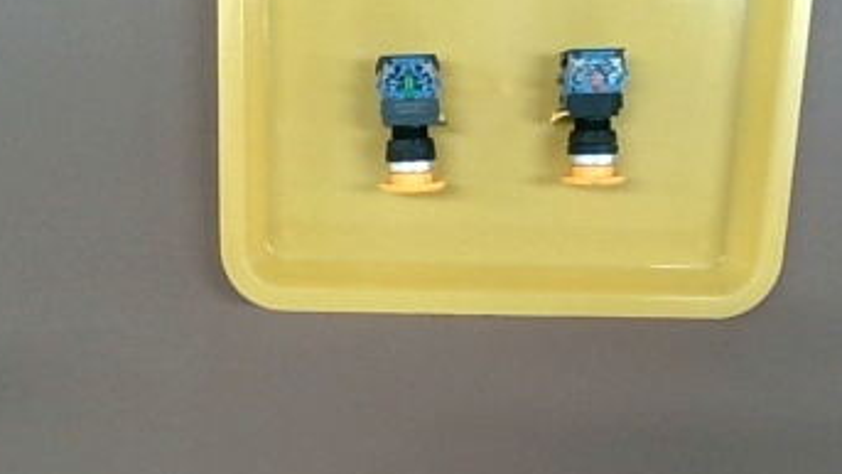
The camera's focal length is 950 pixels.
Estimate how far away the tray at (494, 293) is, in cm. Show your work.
Actual size ≈ 33.4 cm
Edges: (217, 72), (801, 82)
Apparent size = √((801 - 217)² + (82 - 72)²) = 584 px
Distance from the camera = focal length · actual size / apparent size = 950 · 33.4 / 584 = 54.3 cm
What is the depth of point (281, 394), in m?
0.599
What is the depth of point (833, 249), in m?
0.590
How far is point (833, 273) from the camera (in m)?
0.593
